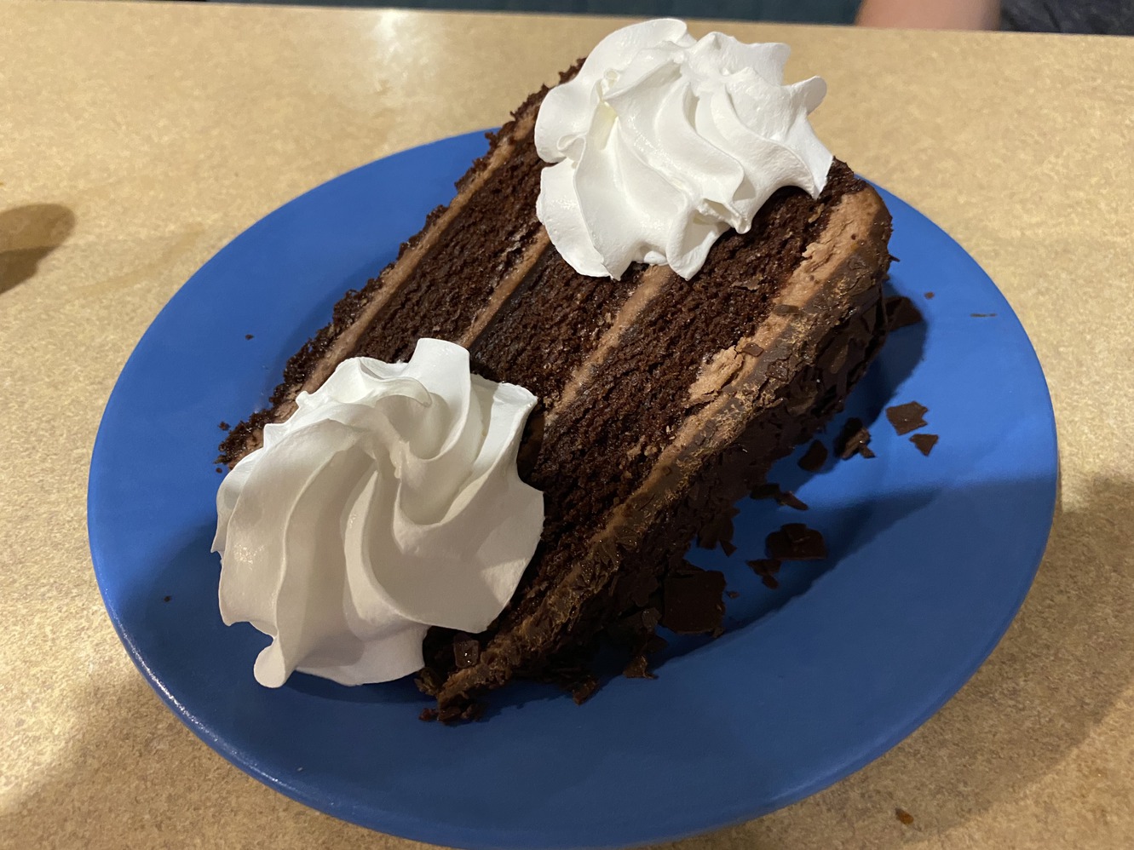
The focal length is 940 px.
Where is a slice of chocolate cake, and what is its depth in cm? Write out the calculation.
Pixel: (616, 391)
Endpoints: (230, 463), (883, 209)
Size in the image = √((883 − 230)² + (463 − 209)²) = 701 px
Actual size ≈ 15.7 cm
Distance = focal length × actual size / size in the image = 940 × 15.7 / 701 = 21.1 cm
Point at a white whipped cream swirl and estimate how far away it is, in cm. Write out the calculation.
Pixel: (377, 516)
Endpoints: (257, 679), (503, 383)
Size in the image = √((503 − 257)² + (679 − 383)²) = 385 px
Actual size ≈ 7.8 cm
Distance = focal length × actual size / size in the image = 940 × 7.8 / 385 = 19.0 cm
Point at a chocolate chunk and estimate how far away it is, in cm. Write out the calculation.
Pixel: (693, 600)
Endpoints: (682, 634), (703, 570)
Size in the image = √((703 − 682)² + (634 − 570)²) = 67 px
Actual size ≈ 1.5 cm
Distance = focal length × actual size / size in the image = 940 × 1.5 / 67 = 21.0 cm
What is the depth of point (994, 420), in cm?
21.4
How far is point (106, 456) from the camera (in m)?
0.216
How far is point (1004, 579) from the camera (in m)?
0.188
